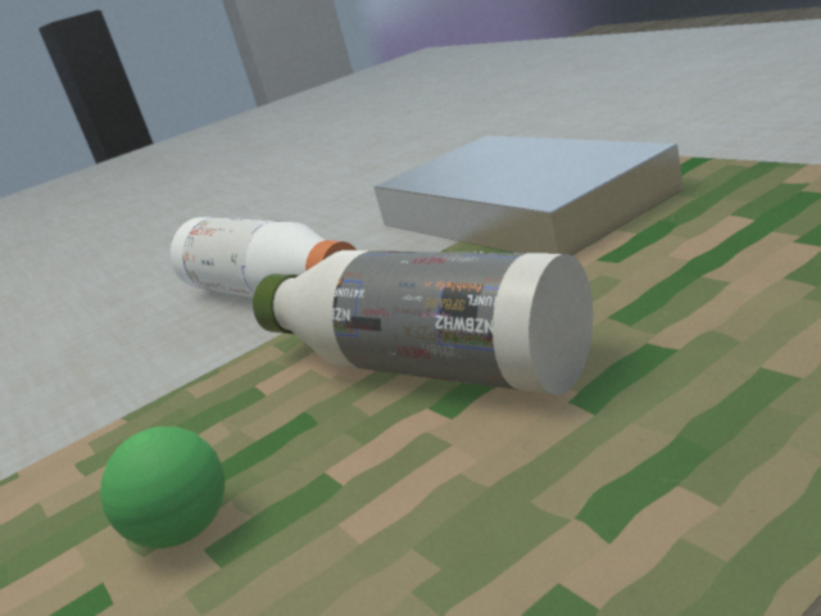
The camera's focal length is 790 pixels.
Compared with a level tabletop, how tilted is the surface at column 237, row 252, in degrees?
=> 53
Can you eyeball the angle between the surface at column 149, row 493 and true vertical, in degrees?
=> 28
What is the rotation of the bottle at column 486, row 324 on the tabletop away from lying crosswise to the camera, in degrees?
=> 35
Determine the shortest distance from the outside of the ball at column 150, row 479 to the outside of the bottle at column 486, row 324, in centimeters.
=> 7.5
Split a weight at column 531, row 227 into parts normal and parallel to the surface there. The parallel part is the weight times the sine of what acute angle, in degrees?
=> 90
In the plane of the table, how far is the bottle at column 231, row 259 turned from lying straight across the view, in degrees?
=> 42
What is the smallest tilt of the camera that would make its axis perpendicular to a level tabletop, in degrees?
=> 66
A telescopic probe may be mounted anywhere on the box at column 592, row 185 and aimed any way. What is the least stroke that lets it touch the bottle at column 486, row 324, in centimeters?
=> 8.1
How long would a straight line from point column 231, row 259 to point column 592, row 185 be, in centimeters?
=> 21.0
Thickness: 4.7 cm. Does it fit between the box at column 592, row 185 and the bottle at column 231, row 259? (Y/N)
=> Y
